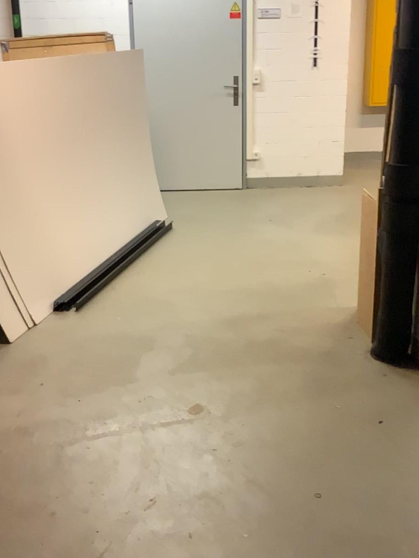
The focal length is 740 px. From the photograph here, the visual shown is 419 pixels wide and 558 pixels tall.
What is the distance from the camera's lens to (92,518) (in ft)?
7.98

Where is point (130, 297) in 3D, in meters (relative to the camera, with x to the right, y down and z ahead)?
(-0.47, 0.11, 4.43)

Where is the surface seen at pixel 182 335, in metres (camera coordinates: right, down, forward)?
(-0.14, 0.30, 3.86)

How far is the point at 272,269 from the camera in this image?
4.87 metres

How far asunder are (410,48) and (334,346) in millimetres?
1499

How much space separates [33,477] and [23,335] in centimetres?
136

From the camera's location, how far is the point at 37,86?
15.0 feet

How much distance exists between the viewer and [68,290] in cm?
447

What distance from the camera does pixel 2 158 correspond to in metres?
4.13

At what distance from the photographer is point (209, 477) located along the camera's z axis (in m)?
2.64

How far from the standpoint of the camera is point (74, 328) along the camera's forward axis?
3.99 meters

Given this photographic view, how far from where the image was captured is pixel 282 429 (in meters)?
2.94

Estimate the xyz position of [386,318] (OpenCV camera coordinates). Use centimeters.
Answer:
(83, 18, 345)

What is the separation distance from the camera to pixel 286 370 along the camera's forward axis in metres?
3.45
